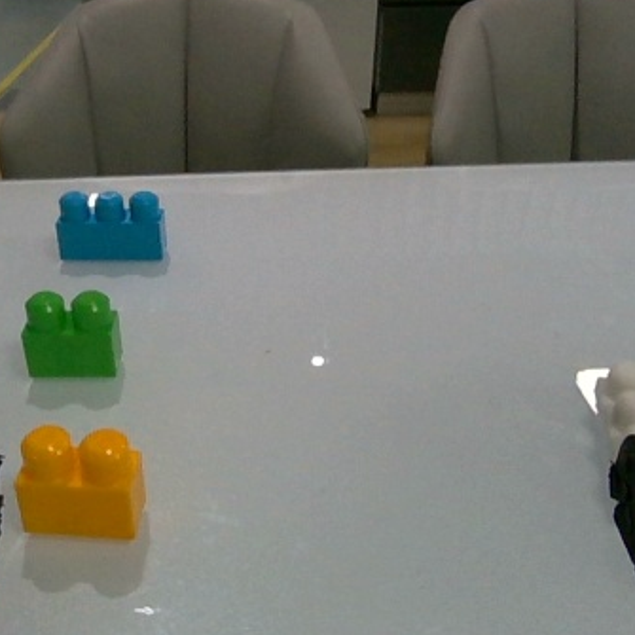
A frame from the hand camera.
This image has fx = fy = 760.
is the yellow block near [80, 482] on the gripper's right side
(Y/N)
Answer: N.
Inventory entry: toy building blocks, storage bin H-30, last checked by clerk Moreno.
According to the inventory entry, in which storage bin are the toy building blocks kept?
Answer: The toy building blocks are kept in storage bin H-30.
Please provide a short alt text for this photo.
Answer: Three colourful toy blocks stand in a column on the left side of a pale table, with grey chairs behind it.
Approach-axis distance from fingertips to the yellow block near [80, 482], please.
Answer: 22.3 cm.
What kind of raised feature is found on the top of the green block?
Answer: Rounded studs
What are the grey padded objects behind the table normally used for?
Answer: Sitting on
